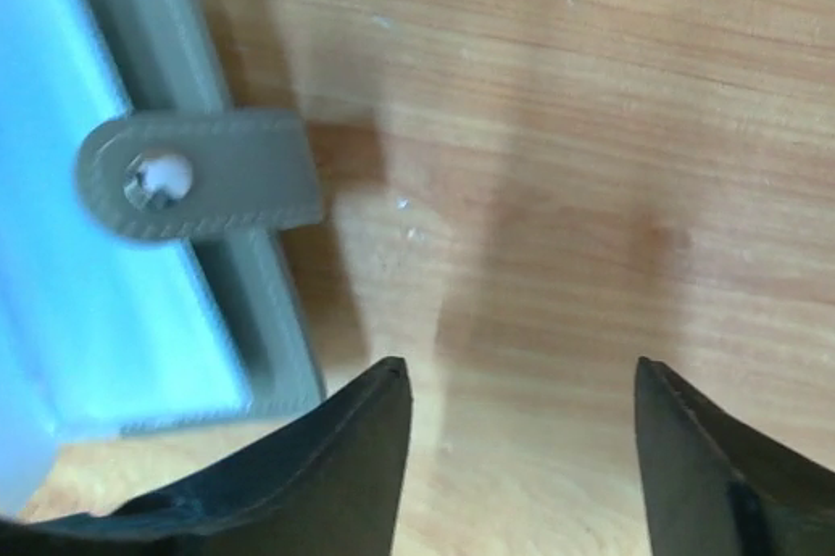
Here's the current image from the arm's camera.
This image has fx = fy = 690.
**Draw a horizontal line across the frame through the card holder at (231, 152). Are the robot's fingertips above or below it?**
below

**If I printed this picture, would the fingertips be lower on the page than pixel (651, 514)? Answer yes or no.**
no

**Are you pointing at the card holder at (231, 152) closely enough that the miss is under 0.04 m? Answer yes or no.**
no

